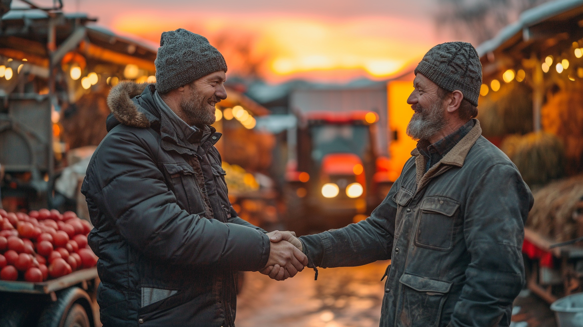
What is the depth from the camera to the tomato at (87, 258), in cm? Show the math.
Opposite edges: (84, 248), (91, 267)
Physical size across the line of sight: about 18.7 cm
Size in pixels = sqrt((91 - 84)^2 + (267 - 248)^2) = 20 px
Focal length: about 540 px
Depth = focal length * physical size / size in pixels = 540 * 18.7 / 20 = 504.9 cm
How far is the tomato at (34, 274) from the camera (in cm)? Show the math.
Opposite edges: (24, 275), (42, 275)
Physical size across the line of sight: about 14.6 cm
Size in pixels = 42 - 24 = 18 px
Depth = focal length * physical size / size in pixels = 540 * 14.6 / 18 = 438.0 cm
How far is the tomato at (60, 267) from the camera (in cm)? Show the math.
Opposite edges: (48, 268), (71, 268)
Physical size across the line of sight: about 19.5 cm
Size in pixels = 71 - 48 = 23 px
Depth = focal length * physical size / size in pixels = 540 * 19.5 / 23 = 457.8 cm
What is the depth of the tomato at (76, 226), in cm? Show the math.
Opposite edges: (69, 219), (83, 234)
Physical size across the line of sight: about 19.8 cm
Size in pixels = sqrt((83 - 69)^2 + (234 - 219)^2) = 21 px
Depth = focal length * physical size / size in pixels = 540 * 19.8 / 21 = 509.1 cm
